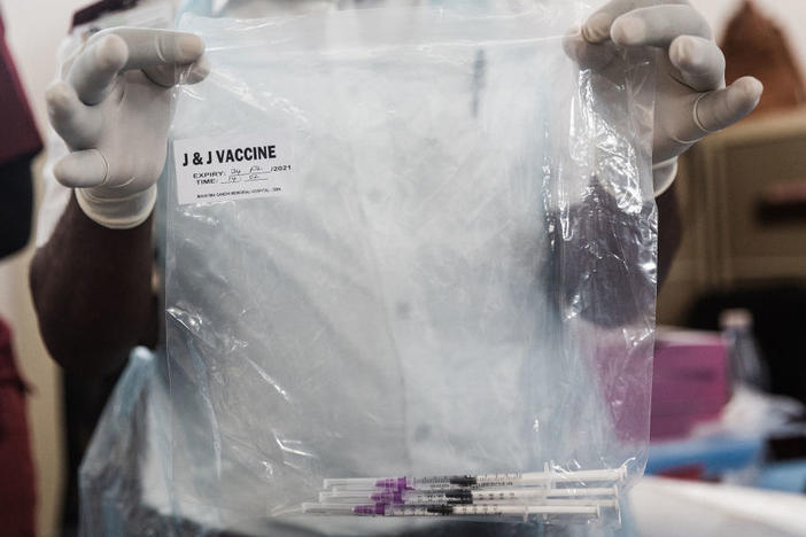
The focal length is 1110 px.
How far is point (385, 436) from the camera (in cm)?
63.9
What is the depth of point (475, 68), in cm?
64.7
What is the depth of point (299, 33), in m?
0.641
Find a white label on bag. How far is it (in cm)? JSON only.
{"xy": [232, 168], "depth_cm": 62.2}
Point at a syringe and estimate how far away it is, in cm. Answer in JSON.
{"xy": [479, 481], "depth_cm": 62.2}
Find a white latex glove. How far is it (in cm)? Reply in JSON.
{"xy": [119, 117], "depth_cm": 61.1}
